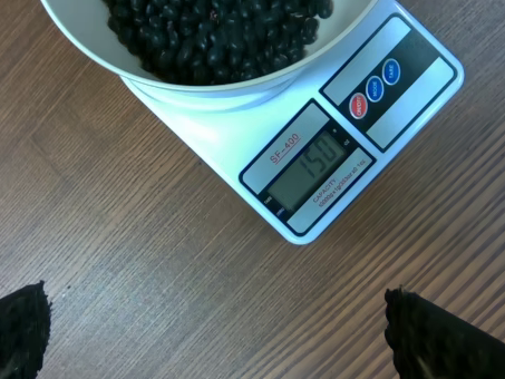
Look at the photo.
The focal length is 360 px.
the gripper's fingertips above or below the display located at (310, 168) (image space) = below
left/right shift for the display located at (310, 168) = 0.052 meters right
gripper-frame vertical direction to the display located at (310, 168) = down
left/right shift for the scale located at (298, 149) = 0.044 meters right
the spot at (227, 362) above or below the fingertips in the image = below
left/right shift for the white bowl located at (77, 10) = 0.073 meters left
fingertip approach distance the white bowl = 0.125 meters
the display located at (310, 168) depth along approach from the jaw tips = 0.133 meters
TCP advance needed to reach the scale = 0.137 meters
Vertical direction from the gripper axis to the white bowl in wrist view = up
